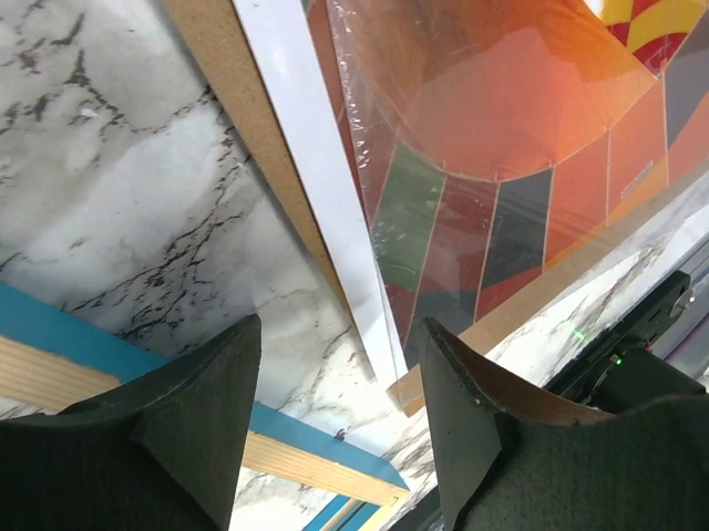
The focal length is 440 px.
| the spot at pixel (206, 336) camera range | 14.4 centimeters |
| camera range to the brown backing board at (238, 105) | 11.0 centimeters |
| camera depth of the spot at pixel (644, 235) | 28.5 centimeters |
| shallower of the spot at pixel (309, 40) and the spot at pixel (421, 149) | The spot at pixel (309, 40) |
